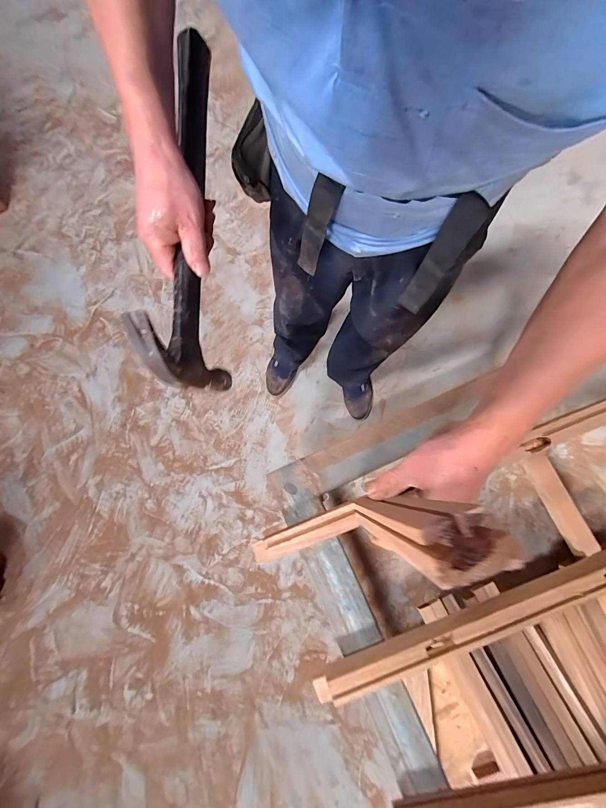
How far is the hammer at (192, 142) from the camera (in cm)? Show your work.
Opposite edges: (179, 34), (201, 388)
Real size across the view ≈ 38.2 cm
Apparent size = √((201 − 179)² + (388 − 34)²) = 355 px
Focal length ≈ 350 px
Distance from the camera = focal length × real size / apparent size = 350 × 38.2 / 355 = 37.7 cm
